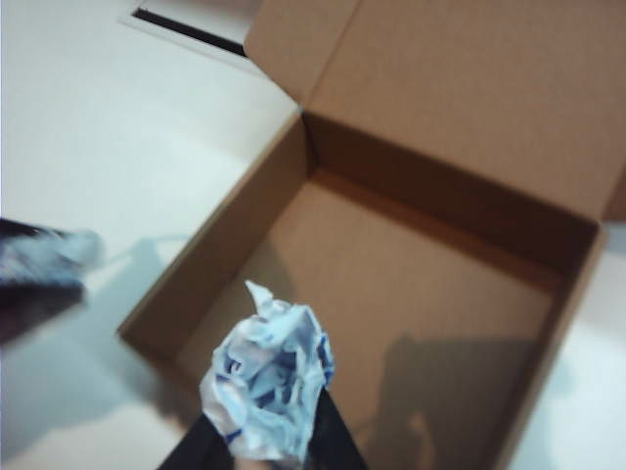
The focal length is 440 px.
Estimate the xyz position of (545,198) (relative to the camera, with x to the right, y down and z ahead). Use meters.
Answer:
(0.126, -0.020, 0.248)

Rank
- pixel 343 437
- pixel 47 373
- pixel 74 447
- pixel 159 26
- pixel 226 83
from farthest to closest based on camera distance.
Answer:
pixel 159 26 → pixel 226 83 → pixel 47 373 → pixel 74 447 → pixel 343 437

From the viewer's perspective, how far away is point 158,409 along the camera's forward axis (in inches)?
11.59

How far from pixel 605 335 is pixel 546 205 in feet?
0.290

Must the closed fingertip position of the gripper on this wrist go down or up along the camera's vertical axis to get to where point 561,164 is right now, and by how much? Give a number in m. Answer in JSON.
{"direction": "up", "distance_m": 0.076}

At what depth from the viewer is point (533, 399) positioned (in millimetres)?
210

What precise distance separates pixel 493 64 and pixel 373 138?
0.086m

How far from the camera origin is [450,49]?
29.2 cm

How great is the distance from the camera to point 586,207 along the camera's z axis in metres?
0.242

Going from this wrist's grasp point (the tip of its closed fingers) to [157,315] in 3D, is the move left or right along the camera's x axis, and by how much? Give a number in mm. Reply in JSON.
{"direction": "left", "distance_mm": 92}

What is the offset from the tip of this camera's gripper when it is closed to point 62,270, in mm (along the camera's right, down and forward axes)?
(-79, -24, 57)

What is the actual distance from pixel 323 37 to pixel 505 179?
0.166 metres

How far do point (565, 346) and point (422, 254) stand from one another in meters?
0.102

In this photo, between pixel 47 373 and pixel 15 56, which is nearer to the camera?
pixel 47 373

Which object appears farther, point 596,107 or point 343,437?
point 596,107

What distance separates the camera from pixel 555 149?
10.15 inches

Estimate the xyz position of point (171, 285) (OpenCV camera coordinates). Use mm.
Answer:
(-93, 33, 282)

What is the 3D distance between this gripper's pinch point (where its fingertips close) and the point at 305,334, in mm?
16

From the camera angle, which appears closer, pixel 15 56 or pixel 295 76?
pixel 295 76

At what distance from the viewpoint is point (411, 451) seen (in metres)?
0.255

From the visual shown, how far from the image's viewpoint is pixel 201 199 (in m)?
0.373

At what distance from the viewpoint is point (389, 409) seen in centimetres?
26.8

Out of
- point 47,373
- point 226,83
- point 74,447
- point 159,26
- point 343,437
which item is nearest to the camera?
point 343,437

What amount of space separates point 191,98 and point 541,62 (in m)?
0.308

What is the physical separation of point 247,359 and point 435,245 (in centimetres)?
24.0

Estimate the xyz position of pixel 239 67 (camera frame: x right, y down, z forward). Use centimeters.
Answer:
(-7.9, -16.5, 44.4)

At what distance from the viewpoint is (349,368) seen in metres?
0.284
